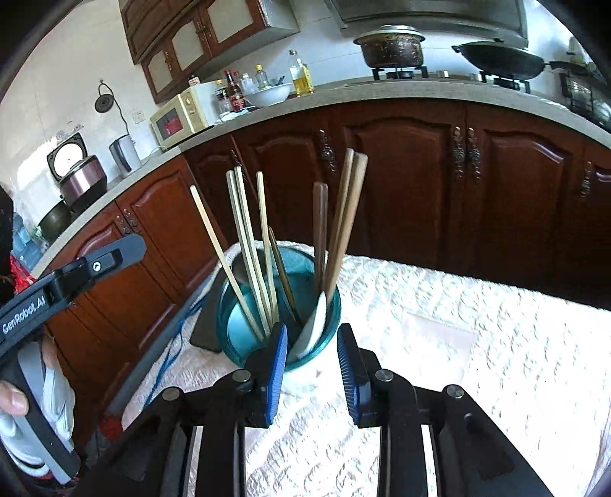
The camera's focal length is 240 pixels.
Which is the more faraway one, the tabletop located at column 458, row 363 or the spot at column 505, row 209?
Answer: It would be the spot at column 505, row 209.
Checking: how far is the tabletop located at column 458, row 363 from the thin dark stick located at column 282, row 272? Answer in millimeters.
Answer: ~224 millimetres
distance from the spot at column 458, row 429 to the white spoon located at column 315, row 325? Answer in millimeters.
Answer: 133 millimetres or so.
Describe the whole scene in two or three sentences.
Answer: A teal holder full of chopsticks and a white spoon stands on a table with a pale, textured cover, with black gripper jaws in front of it. Behind it is a kitchen with dark reddish-brown wooden cabinets and a curved counter holding pots, pans, bottles and a microwave. At the left, a gloved hand holds another black device with lettering on it.
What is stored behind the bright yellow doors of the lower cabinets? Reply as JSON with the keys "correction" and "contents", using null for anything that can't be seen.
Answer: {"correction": "The lower cabinet doors are dark reddish-brown, not bright yellow", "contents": null}
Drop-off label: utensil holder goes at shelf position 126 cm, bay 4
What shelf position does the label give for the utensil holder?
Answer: 126 cm
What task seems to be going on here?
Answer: Handling chopsticks or utensils with grippers
